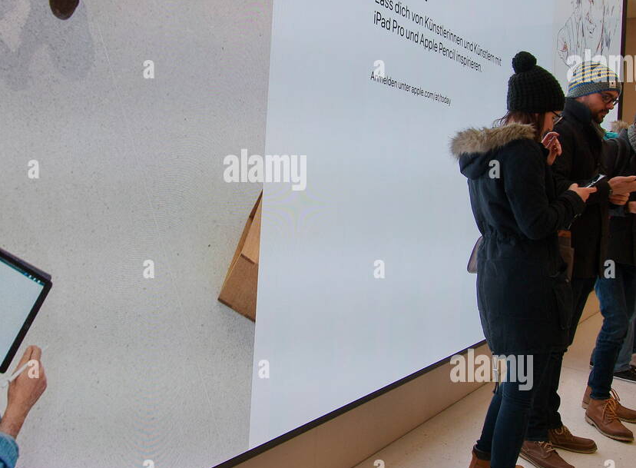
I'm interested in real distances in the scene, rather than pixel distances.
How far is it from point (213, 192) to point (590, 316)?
5788mm

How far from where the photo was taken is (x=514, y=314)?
1948mm

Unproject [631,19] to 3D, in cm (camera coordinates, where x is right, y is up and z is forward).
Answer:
(452, 313, 891)

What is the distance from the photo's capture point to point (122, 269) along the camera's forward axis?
1375mm

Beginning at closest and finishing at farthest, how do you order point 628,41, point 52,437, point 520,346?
point 52,437, point 520,346, point 628,41

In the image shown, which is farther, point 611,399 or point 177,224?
point 611,399

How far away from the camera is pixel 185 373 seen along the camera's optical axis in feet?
5.07

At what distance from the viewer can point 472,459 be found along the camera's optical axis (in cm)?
237

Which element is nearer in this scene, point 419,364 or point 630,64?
point 419,364

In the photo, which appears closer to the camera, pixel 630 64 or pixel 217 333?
pixel 217 333

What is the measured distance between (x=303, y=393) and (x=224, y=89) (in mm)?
1029

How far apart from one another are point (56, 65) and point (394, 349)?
1.80 meters

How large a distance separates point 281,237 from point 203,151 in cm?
41

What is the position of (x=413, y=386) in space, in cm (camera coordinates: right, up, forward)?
(43, -70, 280)

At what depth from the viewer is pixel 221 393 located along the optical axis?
5.45ft

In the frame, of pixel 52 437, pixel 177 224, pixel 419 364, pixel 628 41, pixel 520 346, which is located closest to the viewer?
pixel 52 437

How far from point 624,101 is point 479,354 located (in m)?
6.58

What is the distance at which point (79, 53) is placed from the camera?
1.23m

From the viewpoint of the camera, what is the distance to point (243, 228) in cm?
171

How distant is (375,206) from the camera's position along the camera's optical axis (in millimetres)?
2310

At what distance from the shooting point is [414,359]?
273cm

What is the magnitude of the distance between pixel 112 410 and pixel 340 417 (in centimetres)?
109

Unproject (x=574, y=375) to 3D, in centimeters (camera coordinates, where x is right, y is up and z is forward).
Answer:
(163, -90, 401)
